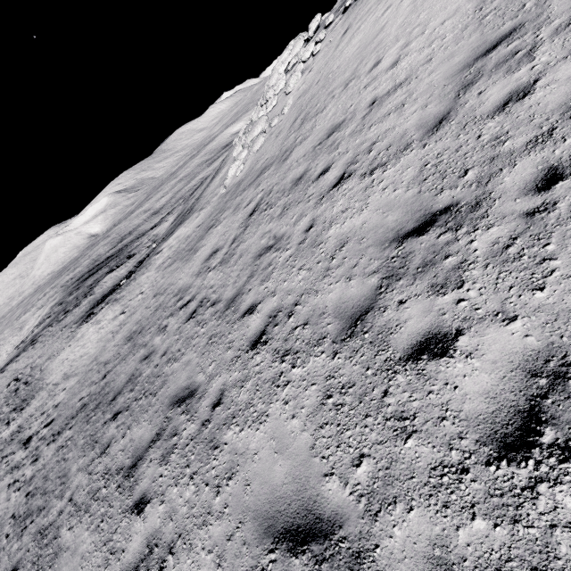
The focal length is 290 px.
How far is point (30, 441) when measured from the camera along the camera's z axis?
13945mm

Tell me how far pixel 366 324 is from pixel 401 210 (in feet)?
6.99

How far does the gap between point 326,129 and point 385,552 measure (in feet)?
32.5

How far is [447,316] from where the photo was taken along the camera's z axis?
3234mm

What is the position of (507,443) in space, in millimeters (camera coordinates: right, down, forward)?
(1797, 1284, 2314)

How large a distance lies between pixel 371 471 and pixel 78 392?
49.4ft

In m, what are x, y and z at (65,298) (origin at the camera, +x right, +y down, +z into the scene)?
(-44.97, 2.65, 58.38)

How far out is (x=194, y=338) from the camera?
25.6 feet

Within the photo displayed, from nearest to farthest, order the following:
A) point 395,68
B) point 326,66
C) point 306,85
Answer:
1. point 395,68
2. point 326,66
3. point 306,85

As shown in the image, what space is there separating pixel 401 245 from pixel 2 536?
14.9 metres

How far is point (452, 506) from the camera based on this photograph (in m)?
2.33

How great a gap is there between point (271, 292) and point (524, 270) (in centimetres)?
434

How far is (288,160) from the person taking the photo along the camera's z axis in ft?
33.5

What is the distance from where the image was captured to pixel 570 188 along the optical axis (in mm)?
3062

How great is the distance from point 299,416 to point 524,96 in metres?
5.69

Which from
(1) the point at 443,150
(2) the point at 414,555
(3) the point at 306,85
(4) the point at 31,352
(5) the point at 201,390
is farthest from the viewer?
(4) the point at 31,352

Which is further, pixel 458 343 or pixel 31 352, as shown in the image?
pixel 31 352

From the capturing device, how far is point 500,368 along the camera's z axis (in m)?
2.62

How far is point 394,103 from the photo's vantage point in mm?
6828

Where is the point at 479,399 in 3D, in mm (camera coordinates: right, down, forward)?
(1770, 1037, 2604)

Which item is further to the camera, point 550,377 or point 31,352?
point 31,352

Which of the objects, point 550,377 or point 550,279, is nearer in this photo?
point 550,377

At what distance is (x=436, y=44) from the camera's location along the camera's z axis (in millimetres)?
6922
